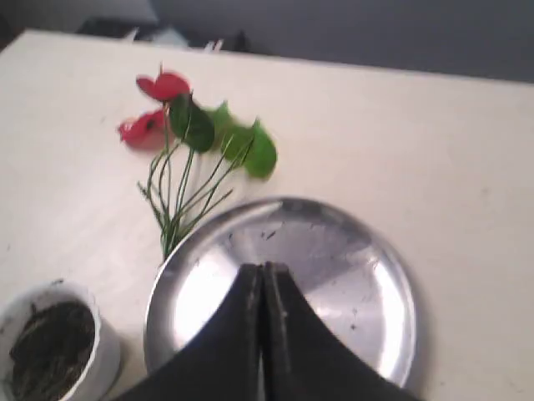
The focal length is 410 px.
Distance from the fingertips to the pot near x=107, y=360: 31.5 cm.
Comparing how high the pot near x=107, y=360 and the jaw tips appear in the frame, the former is lower.
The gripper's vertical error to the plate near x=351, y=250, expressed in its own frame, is 14.3 cm down.
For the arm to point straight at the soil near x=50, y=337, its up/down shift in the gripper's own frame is 19.5 cm down.
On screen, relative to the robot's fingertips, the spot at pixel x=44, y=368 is lower.
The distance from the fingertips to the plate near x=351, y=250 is 32.2 cm.
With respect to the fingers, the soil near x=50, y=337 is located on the left.
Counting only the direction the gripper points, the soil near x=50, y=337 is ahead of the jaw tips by 20.8 cm.
